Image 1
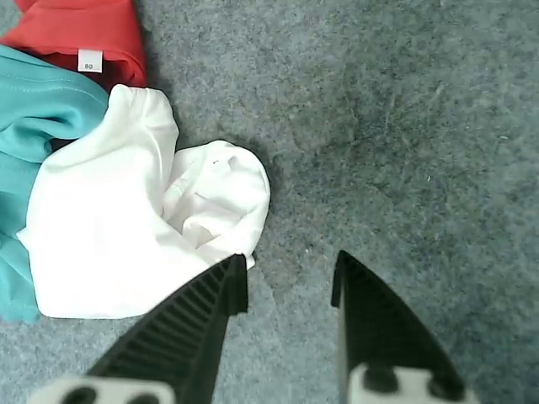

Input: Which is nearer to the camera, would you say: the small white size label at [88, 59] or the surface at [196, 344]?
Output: The surface at [196, 344]
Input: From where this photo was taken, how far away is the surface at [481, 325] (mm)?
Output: 208 millimetres
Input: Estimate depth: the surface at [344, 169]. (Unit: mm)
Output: 218 millimetres
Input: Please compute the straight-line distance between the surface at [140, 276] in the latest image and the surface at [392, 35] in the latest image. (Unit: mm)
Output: 185 millimetres
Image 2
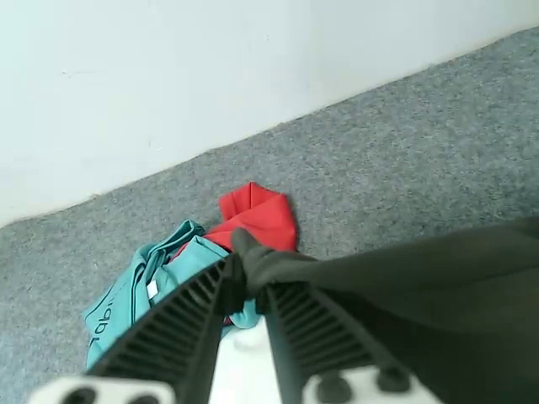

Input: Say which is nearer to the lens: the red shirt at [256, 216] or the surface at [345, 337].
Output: The surface at [345, 337]
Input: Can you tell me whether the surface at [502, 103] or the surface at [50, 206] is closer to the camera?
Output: The surface at [502, 103]
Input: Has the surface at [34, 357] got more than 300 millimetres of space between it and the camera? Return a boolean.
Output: True
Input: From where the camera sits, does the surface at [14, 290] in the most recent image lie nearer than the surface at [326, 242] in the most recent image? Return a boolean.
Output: False
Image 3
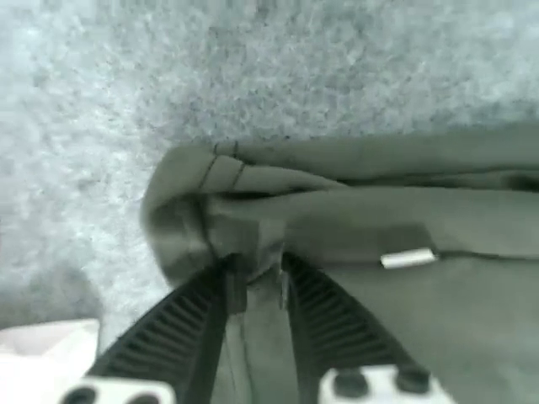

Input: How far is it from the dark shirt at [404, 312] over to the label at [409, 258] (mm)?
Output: 20 millimetres
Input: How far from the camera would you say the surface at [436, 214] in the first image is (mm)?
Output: 211 millimetres
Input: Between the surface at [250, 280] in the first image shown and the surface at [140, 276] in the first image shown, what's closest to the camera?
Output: The surface at [140, 276] in the first image shown
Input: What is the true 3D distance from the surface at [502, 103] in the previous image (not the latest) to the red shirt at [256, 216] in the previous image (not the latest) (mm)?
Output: 274 millimetres
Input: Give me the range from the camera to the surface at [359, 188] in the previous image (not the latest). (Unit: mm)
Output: 386 millimetres
